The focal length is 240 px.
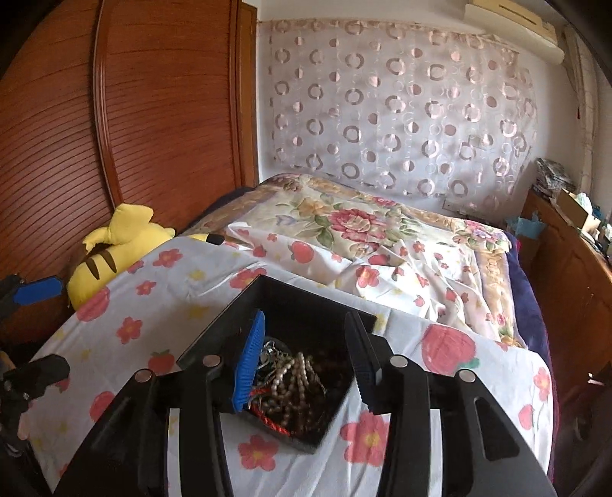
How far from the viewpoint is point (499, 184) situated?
4.336 feet

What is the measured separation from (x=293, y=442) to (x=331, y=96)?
6.698 feet

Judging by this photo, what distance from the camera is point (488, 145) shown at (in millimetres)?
1226

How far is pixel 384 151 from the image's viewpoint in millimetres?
1673

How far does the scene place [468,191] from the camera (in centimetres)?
150.0

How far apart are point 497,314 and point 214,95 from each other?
1443mm

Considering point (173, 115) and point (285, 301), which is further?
point (173, 115)

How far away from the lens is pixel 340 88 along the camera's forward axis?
4.910ft

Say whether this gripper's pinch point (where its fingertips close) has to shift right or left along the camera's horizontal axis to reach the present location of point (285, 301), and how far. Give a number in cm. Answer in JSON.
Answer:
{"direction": "left", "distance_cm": 2.1}

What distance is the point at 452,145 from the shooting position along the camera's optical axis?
1.391m

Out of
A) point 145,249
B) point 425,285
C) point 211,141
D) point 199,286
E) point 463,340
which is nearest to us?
point 463,340

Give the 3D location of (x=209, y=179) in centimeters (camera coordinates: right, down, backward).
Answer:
(-46.8, -38.5, -104.1)

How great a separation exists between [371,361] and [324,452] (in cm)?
14.7

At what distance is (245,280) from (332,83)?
1.875m

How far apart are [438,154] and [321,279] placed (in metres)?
1.553

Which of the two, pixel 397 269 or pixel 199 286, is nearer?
pixel 199 286

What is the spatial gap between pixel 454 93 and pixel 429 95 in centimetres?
20.5

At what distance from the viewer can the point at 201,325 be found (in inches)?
10.00

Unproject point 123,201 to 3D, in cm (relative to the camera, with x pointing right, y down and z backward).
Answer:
(-65.2, -20.4, -64.4)

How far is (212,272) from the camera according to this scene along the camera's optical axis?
1.085 feet

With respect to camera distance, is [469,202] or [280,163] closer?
[469,202]

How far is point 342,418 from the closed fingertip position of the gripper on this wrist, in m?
0.120

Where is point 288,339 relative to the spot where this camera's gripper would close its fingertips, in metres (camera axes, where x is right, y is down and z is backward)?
(-0.019, 0.051, -0.115)

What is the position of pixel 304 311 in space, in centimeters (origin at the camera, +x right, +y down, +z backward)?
(-0.1, 5.3, -22.9)

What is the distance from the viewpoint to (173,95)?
0.661 m

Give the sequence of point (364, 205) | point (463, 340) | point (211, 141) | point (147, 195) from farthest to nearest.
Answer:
point (364, 205) → point (211, 141) → point (147, 195) → point (463, 340)

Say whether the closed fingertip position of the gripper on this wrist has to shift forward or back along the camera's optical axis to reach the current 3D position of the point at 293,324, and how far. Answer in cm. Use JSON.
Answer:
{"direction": "forward", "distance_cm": 11.3}
